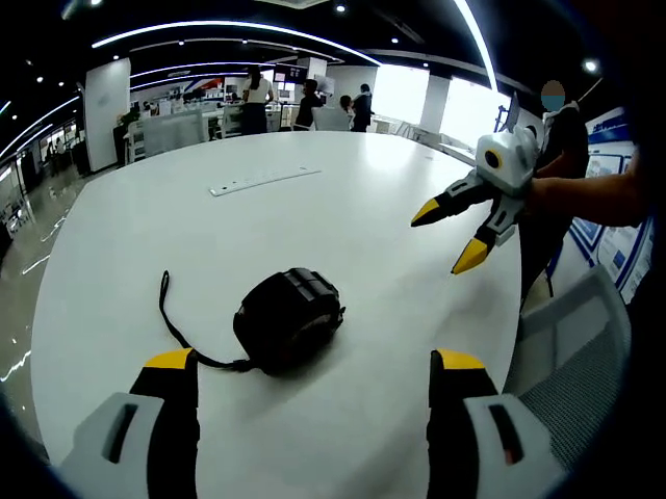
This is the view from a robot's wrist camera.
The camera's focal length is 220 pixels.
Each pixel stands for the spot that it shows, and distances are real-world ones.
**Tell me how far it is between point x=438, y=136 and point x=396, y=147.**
about 170.1 in

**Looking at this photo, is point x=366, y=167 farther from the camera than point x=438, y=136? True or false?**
false

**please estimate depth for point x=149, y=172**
about 19.8 in

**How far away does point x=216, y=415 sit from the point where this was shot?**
about 5.1 in

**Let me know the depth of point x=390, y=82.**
about 172.7 in

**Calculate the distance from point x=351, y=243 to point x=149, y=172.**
about 26.1 in

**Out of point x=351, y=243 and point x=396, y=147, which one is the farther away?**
point x=396, y=147

